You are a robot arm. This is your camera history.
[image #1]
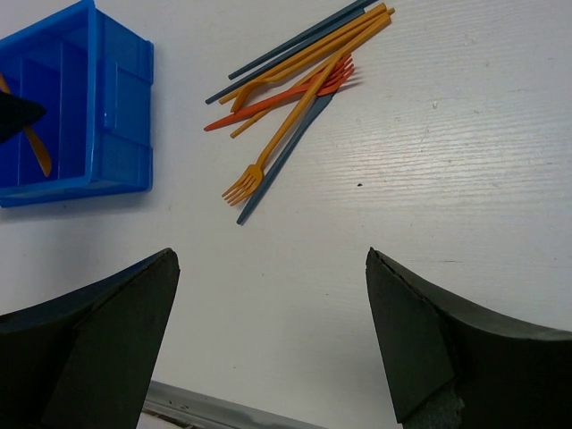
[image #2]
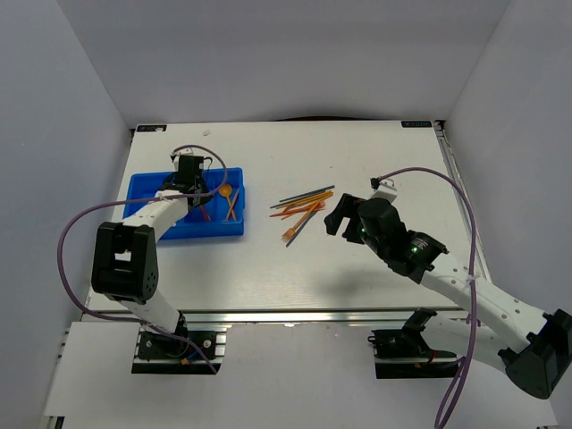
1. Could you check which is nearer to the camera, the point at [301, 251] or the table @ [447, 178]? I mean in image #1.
table @ [447, 178]
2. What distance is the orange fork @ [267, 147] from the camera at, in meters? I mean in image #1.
0.343
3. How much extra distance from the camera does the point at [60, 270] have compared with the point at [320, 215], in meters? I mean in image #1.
0.167
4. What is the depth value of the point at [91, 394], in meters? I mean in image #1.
0.084
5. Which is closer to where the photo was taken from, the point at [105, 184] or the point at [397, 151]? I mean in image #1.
point at [397, 151]
